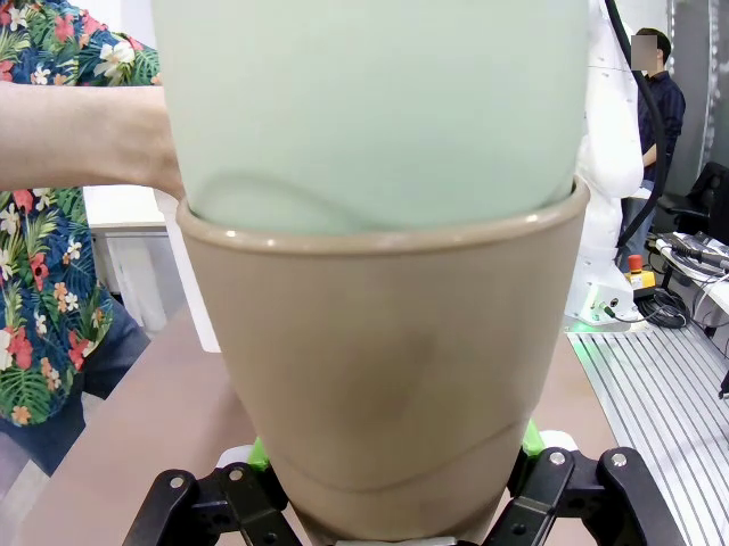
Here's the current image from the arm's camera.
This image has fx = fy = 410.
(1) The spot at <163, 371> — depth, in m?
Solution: About 0.491 m from the camera.
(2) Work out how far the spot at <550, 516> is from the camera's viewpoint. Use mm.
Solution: Estimated at 72 mm.
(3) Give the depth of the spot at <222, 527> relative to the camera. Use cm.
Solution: Somewhere near 8.8 cm.
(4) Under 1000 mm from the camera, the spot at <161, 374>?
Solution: Yes
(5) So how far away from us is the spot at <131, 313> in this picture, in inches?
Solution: Its depth is about 83.3 in.
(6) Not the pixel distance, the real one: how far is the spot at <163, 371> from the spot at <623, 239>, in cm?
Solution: About 88.4 cm, straight-line.
